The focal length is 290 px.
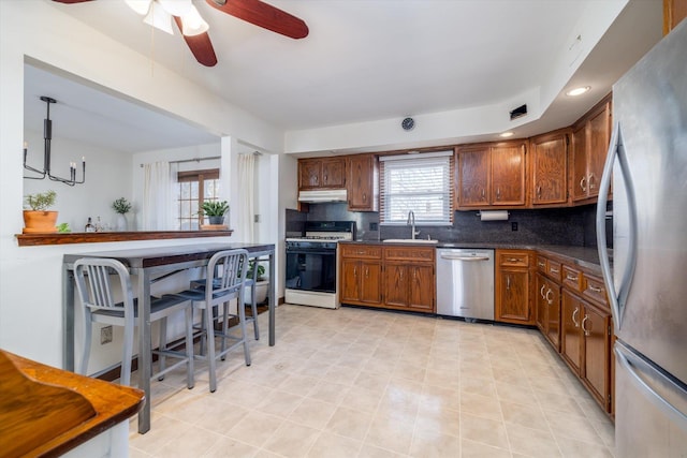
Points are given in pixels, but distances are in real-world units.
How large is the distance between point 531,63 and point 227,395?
3456 mm

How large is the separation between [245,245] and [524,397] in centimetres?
246

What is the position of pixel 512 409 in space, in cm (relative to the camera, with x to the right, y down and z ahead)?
(105, 111, 181)

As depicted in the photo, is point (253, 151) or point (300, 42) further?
point (253, 151)

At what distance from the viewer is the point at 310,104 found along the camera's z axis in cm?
328

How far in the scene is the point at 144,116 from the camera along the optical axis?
3623 mm

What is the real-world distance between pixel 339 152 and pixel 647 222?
351cm

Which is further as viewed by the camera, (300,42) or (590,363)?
(300,42)

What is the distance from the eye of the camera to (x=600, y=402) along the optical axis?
1.67 meters

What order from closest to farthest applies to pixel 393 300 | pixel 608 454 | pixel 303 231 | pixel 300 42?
pixel 608 454, pixel 300 42, pixel 393 300, pixel 303 231

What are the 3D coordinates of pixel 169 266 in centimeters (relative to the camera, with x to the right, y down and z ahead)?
(-108, 23, 181)

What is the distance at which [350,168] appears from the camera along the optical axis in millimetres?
4188

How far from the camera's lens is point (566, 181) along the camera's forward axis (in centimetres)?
306

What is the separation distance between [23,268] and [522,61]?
148 inches

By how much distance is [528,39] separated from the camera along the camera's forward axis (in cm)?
211

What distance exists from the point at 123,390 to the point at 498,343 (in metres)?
3.04

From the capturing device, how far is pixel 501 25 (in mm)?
1974

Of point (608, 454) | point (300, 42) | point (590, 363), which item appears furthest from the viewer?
point (300, 42)

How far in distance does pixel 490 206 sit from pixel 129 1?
3631mm

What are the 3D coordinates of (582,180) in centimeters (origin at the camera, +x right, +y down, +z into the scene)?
(225, -45, 275)

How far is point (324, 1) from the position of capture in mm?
1772

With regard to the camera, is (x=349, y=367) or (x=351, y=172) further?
(x=351, y=172)

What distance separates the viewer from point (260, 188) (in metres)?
4.32
